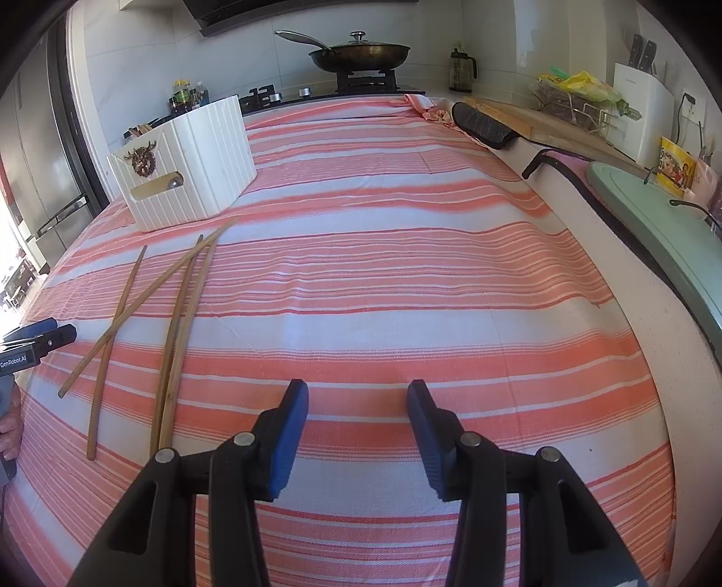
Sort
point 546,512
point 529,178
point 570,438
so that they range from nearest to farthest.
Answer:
point 546,512 < point 570,438 < point 529,178

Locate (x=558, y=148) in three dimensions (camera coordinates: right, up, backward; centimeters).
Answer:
(22.2, 17.9, -20.2)

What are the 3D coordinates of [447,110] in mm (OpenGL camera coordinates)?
(208, 458, -483)

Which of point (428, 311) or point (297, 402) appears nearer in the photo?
point (297, 402)

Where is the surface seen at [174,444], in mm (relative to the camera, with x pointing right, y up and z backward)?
(-97, -70, -112)

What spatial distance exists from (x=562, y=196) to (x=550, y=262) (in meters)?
0.081

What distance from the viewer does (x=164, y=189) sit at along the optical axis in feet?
0.775

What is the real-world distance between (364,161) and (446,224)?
0.562 ft

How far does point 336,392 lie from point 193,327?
0.110 meters

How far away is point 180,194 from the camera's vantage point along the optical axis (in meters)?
0.242

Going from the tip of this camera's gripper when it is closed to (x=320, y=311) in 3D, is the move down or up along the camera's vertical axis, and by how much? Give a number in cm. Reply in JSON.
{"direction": "up", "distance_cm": 3.7}

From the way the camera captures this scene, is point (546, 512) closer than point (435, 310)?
Yes

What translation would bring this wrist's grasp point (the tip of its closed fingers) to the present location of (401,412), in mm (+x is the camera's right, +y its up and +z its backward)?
(20, -10, 9)

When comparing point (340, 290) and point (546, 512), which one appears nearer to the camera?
point (546, 512)

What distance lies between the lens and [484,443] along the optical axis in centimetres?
7.1

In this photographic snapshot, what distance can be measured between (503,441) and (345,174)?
0.299 metres

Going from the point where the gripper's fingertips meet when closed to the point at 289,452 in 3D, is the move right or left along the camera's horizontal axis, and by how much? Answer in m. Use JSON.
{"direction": "left", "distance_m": 0.023}

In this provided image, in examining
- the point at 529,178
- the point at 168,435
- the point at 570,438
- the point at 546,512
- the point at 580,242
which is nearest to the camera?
the point at 546,512

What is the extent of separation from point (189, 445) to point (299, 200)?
238mm

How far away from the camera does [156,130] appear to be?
17.9 cm

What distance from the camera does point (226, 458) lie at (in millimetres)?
65

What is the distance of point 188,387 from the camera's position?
0.444 ft

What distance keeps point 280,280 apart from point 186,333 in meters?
0.076

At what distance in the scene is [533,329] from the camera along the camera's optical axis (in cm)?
13.8

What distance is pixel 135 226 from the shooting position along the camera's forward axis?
0.303m

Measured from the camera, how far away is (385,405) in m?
0.123

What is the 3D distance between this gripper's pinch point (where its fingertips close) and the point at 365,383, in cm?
0.5
